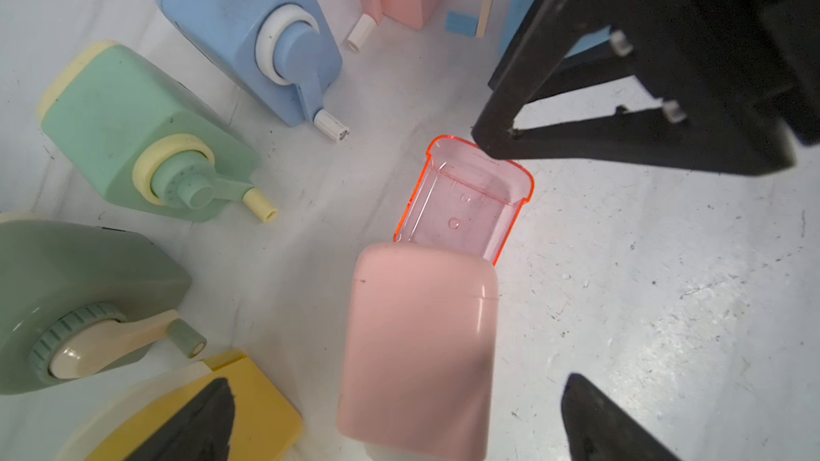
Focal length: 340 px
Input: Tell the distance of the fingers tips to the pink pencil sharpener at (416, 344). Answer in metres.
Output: 0.02
